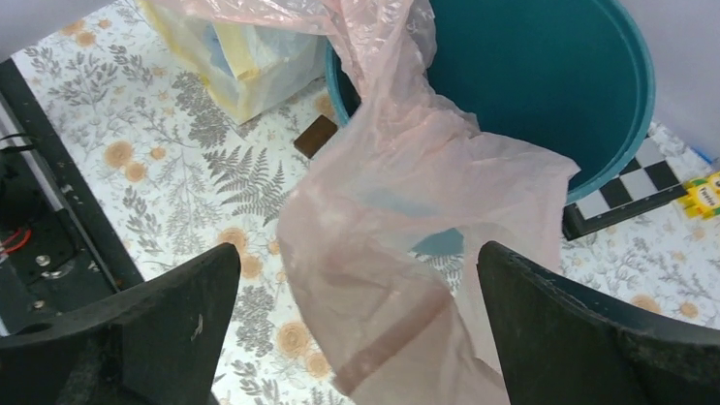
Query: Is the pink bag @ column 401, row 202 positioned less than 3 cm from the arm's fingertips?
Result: no
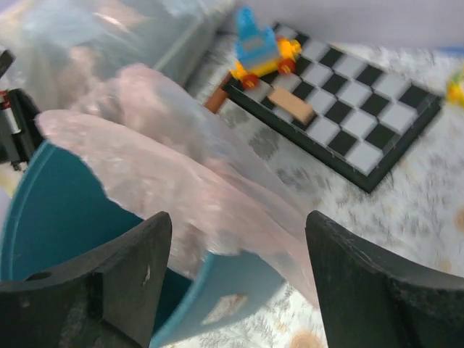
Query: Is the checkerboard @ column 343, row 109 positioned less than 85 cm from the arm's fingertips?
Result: yes
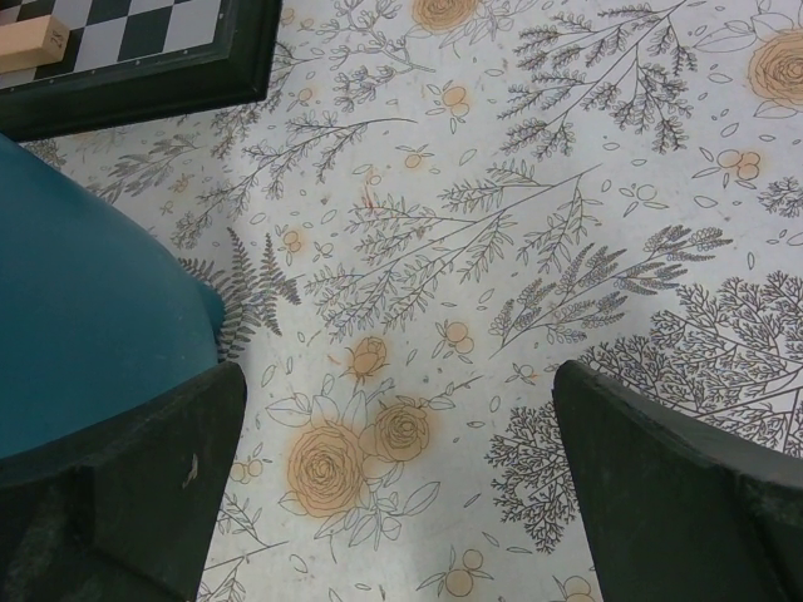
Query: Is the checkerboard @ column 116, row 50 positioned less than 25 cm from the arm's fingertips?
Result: no
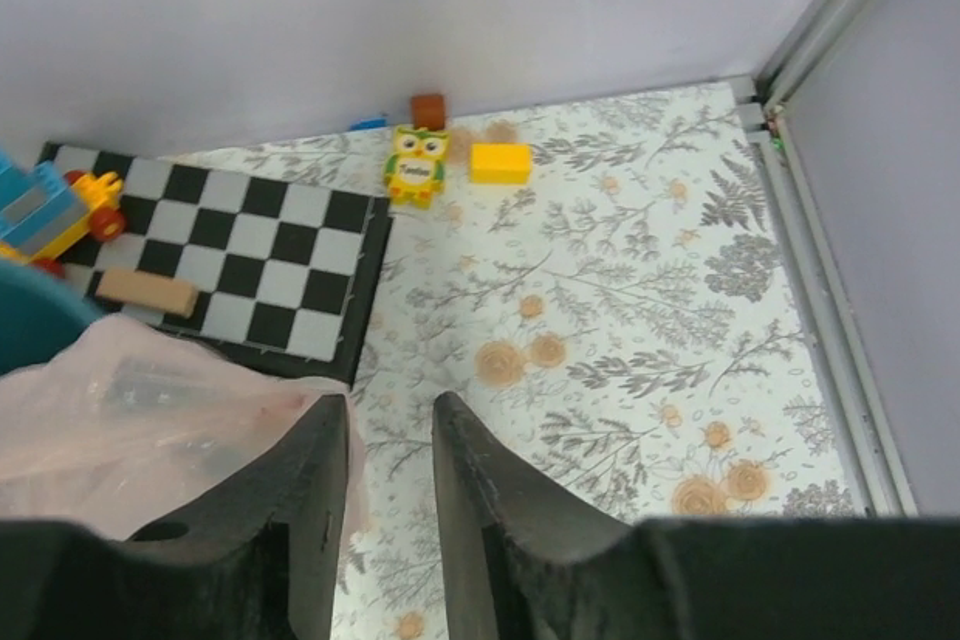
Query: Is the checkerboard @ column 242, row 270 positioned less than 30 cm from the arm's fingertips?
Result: no
